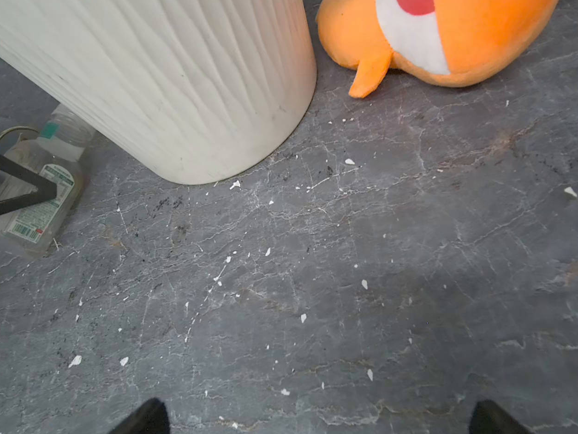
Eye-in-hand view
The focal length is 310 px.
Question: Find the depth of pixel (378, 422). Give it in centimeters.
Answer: 17.7

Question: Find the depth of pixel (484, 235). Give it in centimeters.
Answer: 20.2

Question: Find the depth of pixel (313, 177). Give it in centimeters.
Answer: 27.9

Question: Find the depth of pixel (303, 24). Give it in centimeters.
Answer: 28.4

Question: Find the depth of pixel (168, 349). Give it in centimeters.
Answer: 25.3

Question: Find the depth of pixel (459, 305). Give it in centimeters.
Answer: 18.9

